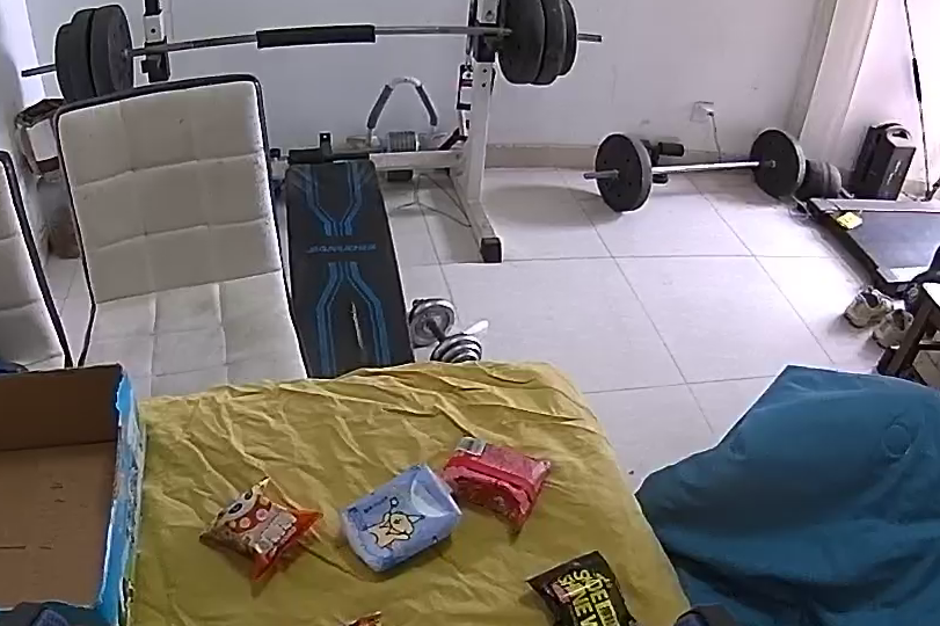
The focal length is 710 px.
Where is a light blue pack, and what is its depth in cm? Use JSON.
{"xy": [401, 517], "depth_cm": 61.8}
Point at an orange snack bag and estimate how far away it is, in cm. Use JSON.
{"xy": [260, 523], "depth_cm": 61.3}
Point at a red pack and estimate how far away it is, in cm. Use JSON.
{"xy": [494, 482], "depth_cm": 64.3}
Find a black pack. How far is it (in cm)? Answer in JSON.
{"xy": [592, 616], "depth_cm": 55.7}
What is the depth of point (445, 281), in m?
2.018
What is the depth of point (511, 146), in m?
2.434
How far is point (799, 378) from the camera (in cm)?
71.6
